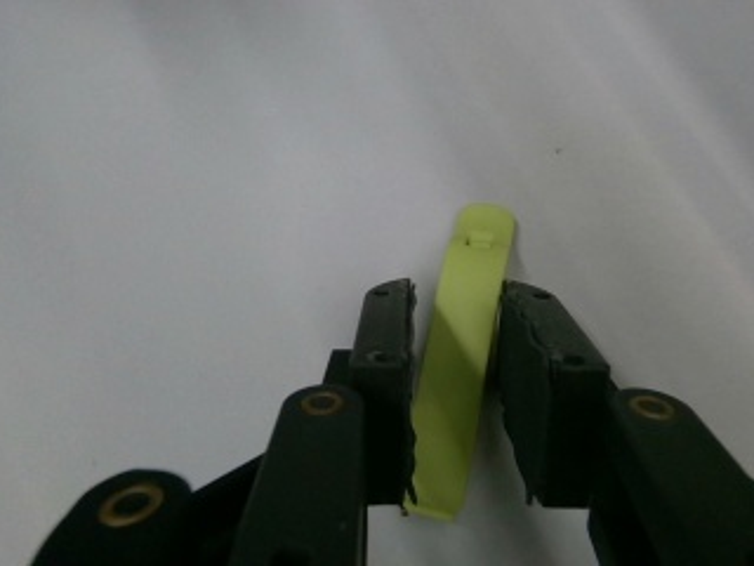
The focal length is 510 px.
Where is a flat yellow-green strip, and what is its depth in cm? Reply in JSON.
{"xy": [463, 343], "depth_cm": 8.9}
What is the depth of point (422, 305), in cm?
9.6
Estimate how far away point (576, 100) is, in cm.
13.1
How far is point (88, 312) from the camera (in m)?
0.12
